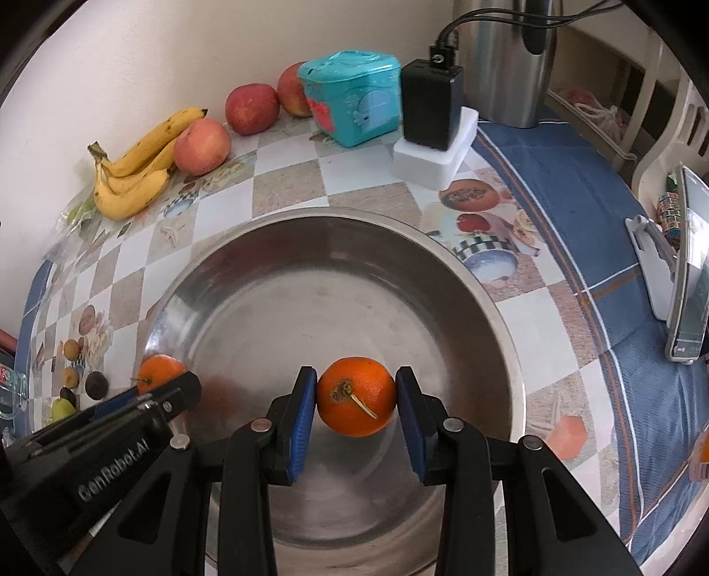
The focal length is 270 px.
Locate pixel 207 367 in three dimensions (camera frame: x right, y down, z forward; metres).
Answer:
(-0.101, 0.044, 0.165)

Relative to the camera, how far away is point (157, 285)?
0.206 meters

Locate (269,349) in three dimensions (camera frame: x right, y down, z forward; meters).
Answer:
(-0.054, 0.029, 0.167)

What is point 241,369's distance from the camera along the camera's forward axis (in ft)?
0.535

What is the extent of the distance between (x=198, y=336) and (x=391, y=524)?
177mm

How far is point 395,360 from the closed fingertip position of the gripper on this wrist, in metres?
0.032

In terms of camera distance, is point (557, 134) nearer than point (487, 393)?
No

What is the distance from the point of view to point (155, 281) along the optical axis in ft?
0.684

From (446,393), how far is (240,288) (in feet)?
0.500

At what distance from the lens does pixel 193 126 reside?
0.221 m

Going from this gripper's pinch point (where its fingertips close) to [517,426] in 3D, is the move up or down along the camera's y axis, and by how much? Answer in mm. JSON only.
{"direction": "down", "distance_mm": 19}

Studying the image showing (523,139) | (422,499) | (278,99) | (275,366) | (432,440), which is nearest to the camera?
(432,440)

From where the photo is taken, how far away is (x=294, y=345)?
165 mm

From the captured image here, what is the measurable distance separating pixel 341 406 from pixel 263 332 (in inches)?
3.56

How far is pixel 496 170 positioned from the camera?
20.1 cm

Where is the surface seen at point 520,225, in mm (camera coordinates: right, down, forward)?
(129, -61, 174)

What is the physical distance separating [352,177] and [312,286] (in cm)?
11.0

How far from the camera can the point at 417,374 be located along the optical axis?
5.73 inches

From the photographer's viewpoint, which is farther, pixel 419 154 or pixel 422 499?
pixel 419 154

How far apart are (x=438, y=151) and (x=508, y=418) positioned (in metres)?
0.187

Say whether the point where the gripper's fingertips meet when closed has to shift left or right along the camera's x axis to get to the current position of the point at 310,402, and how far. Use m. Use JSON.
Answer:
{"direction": "left", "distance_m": 0.018}

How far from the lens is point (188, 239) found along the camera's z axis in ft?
0.723

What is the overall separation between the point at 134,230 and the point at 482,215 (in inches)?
14.92

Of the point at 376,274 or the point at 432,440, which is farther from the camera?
the point at 376,274

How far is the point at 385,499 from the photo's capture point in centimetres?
12.0

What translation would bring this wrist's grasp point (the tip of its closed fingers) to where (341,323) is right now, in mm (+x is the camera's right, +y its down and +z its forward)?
(-8, -25, 36)

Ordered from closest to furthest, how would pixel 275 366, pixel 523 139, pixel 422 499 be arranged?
pixel 422 499 → pixel 275 366 → pixel 523 139
